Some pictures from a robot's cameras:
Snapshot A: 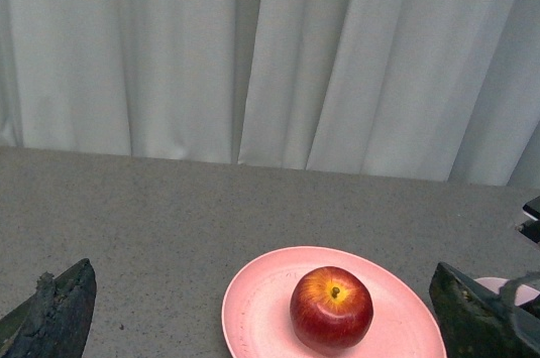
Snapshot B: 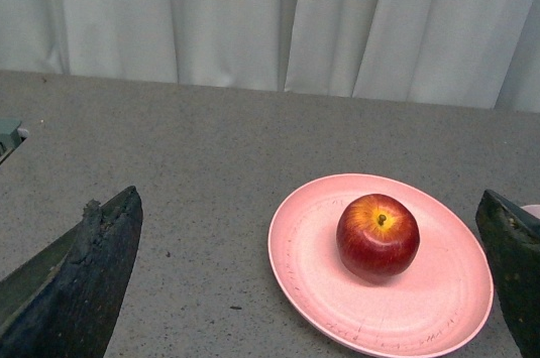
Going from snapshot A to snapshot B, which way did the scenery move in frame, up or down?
up

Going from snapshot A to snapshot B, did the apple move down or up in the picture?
up

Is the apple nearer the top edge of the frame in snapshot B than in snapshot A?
yes

